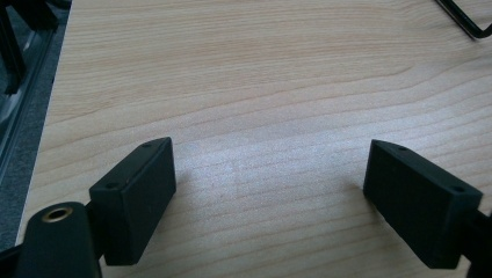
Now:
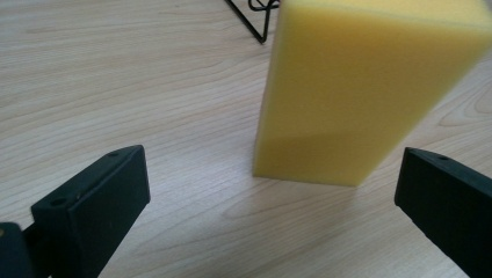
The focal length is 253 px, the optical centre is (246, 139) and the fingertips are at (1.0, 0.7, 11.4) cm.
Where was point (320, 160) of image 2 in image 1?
out of view
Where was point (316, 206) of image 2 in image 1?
out of view
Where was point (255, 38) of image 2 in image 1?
[461, 30]
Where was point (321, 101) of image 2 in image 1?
out of view
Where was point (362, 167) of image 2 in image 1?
out of view
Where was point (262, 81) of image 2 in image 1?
[490, 113]
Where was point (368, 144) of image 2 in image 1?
out of view
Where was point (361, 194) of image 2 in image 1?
out of view
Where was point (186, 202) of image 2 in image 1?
out of view
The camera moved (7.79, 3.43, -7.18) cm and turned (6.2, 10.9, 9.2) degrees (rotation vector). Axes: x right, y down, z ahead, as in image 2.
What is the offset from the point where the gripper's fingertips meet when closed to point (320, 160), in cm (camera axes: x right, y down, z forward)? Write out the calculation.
In image 1: out of view, so can't triangulate
Depth by eye ~ 14.2 cm
Right of the camera = (x - centre x) * depth / focal length = (320 - 246) * 14.2 / 253 = 4.2 cm
Down from the camera = (y - centre y) * depth / focal length = (160 - 139) * 14.2 / 253 = 1.2 cm
Offset = (right, down, depth) - fingertips = (4.2, 1.2, 14.2) - (1.0, 0.7, 11.4) = (3.2, 0.5, 2.8) cm
If I closed now, would that point be between the fingertips? no
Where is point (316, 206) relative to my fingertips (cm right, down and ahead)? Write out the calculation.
In image 1: out of view, so can't triangulate
Depth by eye ~ 15.5 cm
Right of the camera = (x - centre x) * depth / focal length = (316 - 246) * 15.5 / 253 = 4.3 cm
Down from the camera = (y - centre y) * depth / focal length = (206 - 139) * 15.5 / 253 = 4.1 cm
Offset = (right, down, depth) - fingertips = (4.3, 4.1, 15.5) - (1.0, 0.7, 11.4) = (3.3, 3.4, 4.1) cm
If I closed now, would that point be between the fingertips? no
